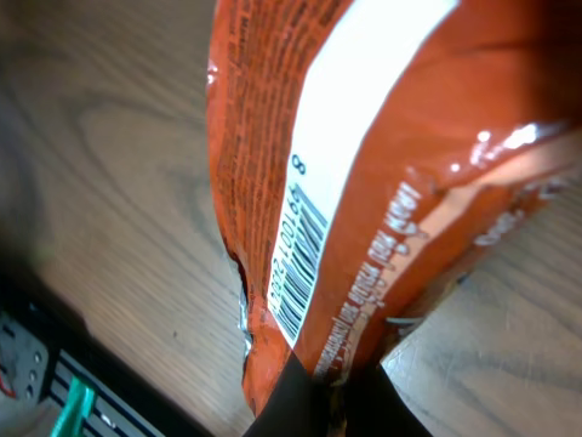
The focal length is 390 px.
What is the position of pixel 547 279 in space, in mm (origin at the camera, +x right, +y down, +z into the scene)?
(125, 30, 182)

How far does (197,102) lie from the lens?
0.822ft

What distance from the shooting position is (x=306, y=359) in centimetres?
7.5

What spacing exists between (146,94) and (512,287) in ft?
0.820

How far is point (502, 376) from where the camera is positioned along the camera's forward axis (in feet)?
0.653

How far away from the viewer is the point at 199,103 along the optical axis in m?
0.250

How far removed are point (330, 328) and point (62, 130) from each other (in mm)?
309

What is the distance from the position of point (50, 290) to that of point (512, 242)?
0.355 metres

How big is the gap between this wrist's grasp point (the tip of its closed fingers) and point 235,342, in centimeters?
18.9

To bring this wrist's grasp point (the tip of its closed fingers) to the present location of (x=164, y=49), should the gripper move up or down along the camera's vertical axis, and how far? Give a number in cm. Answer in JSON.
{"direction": "up", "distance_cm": 14.2}

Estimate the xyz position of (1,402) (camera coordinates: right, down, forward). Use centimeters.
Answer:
(-25.0, 16.0, 36.1)

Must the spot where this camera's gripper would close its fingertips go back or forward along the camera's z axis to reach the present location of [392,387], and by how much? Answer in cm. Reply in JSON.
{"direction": "back", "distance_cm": 3.0}

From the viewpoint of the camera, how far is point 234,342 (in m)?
0.272

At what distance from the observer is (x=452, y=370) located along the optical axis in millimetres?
210

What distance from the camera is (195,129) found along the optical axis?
255mm

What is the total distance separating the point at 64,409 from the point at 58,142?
204mm

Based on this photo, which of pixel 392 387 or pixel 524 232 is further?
pixel 524 232

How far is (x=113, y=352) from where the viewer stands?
0.327 meters

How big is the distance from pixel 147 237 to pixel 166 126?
80 millimetres

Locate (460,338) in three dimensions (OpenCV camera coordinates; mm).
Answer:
(91, 64, 205)

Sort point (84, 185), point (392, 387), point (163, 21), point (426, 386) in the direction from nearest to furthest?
1. point (392, 387)
2. point (426, 386)
3. point (163, 21)
4. point (84, 185)

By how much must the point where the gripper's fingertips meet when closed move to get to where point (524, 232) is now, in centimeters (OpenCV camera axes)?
(10.6, -2.8, 8.8)

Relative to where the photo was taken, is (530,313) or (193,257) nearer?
(530,313)

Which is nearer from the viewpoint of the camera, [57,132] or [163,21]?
[163,21]

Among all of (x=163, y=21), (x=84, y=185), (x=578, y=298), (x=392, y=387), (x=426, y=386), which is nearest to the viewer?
(x=392, y=387)

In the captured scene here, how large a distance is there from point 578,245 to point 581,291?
2.3cm

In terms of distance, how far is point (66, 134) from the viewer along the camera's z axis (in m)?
0.306
